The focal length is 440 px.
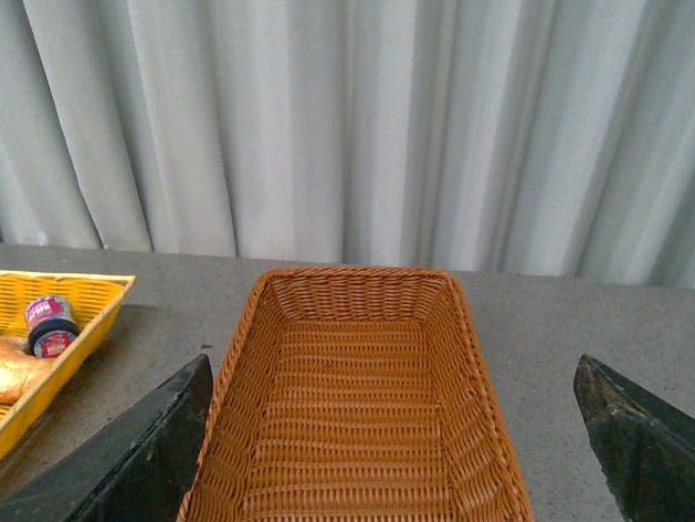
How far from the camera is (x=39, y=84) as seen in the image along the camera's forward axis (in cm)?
60.1

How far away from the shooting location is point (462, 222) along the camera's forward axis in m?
0.67

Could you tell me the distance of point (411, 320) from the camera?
55.7cm

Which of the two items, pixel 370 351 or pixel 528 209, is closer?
pixel 370 351

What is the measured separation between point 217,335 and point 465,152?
1.369 ft

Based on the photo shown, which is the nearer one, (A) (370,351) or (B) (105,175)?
(A) (370,351)

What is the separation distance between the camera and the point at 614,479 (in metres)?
0.09

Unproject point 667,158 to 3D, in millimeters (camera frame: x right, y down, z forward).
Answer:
(420, -134, 573)

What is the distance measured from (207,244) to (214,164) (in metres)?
0.14

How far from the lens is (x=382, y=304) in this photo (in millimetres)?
556

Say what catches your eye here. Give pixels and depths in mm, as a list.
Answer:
- shallow yellow woven tray [77,285]: 550 mm
- grey speckled desk [580,317]: 589 mm
- dark lid [50,325]: 472 mm
- pale grey pleated curtain [348,119]: 610 mm
- deep rectangular brown wicker basket [353,294]: 554 mm
- golden-brown bread roll [10,374]: 430 mm

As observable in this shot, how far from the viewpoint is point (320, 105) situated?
1.911ft

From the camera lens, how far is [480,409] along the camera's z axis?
0.37 m

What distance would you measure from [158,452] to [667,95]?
0.69m

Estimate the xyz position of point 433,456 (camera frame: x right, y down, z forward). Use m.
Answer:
(0.077, 0.173, 0.386)

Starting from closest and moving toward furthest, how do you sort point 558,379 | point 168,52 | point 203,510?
point 203,510 < point 558,379 < point 168,52

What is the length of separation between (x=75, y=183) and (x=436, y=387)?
0.62 metres

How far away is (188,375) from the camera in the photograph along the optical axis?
8.7 cm
